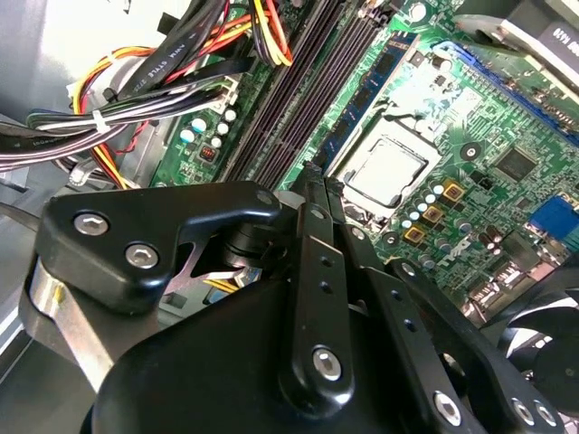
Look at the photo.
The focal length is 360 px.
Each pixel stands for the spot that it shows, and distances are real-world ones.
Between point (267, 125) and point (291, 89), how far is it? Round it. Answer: 0.02 m
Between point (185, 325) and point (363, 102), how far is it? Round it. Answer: 0.16 m
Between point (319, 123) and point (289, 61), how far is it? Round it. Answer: 0.07 m
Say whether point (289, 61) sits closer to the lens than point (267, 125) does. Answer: yes
